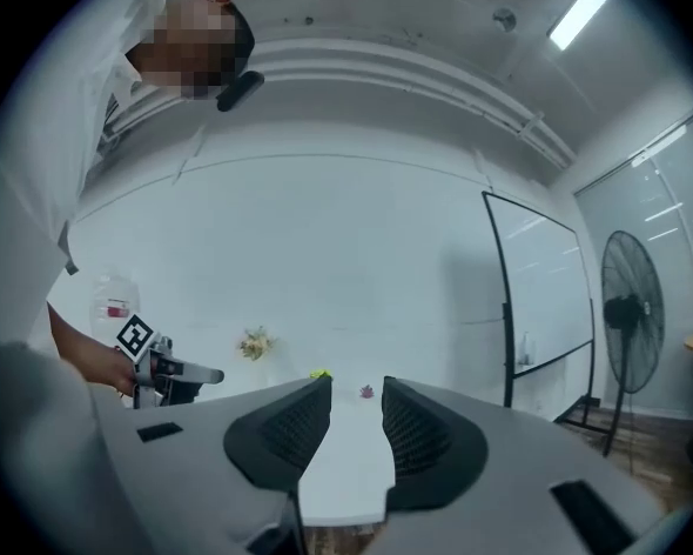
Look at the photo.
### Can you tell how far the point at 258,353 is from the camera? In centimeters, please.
around 67.1cm

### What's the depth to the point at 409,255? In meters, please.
around 0.971m

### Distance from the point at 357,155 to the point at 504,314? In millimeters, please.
around 1348mm

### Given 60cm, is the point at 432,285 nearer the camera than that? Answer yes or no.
no

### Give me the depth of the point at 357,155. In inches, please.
around 46.1in

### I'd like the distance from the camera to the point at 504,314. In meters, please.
around 0.606m

